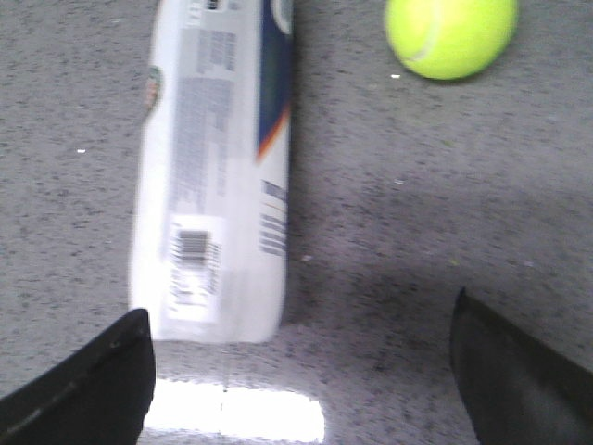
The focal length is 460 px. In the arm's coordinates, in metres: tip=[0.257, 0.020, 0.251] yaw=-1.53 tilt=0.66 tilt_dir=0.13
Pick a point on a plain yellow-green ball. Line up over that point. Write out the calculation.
Plain yellow-green ball: pixel (446, 39)
Going straight down, the gripper lands at: (323, 344)
Offset right in the image ≈ 0.070 m
Offset up in the image ≈ 0.149 m
Image right, in the arm's axes = (cos(yaw), sin(yaw)) = (cos(-1.53), sin(-1.53)) = (0.041, -0.999)
Image up, in the arm's axes = (-sin(yaw), cos(yaw)) = (0.999, 0.041)
Move = offset right × image right + offset up × image up = 0.070 × (0.041, -0.999) + 0.149 × (0.999, 0.041) = (0.152, -0.064) m
New position = tip + move = (0.257, 0.020) + (0.152, -0.064) = (0.409, -0.044) m
Distance to move = √(0.152² + (-0.064)²) = 0.165 m
Already lined up (within 0.02 m)? 0.165 ≥ 0.02, so no
